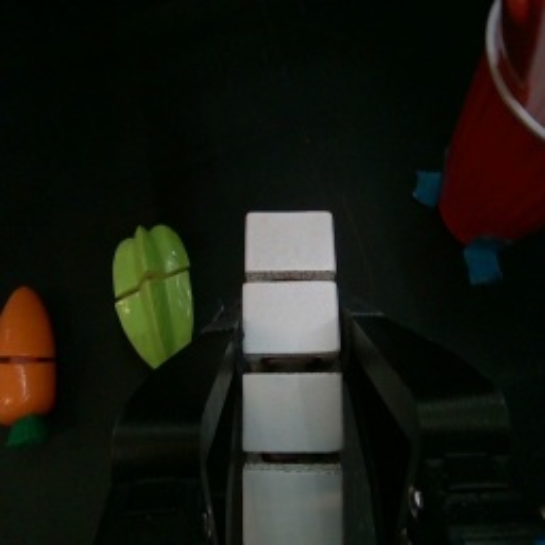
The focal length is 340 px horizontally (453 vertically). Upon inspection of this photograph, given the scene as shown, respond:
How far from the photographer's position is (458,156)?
21.6 cm

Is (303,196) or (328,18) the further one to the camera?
(328,18)

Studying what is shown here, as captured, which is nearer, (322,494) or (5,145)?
(322,494)

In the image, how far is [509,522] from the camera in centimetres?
6.3

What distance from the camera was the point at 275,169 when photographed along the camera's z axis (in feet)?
0.866

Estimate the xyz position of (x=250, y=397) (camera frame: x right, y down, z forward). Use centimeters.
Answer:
(-0.8, 3.1, 11.0)

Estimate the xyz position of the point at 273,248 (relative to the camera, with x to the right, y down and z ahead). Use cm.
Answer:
(0.0, -0.6, 12.5)

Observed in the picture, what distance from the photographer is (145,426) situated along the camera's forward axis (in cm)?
7.1

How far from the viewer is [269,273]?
0.403ft

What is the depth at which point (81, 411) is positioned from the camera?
212 mm

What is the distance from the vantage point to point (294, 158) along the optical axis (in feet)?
0.876

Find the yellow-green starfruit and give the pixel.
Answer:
(152, 296)

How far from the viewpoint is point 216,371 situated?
88mm

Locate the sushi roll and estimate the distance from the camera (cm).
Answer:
(288, 267), 12.2 cm

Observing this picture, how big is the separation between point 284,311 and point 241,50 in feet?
0.819

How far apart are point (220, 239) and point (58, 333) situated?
0.397ft

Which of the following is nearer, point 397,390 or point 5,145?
point 397,390

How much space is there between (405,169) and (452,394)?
0.705ft

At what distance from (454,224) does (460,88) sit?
0.111m
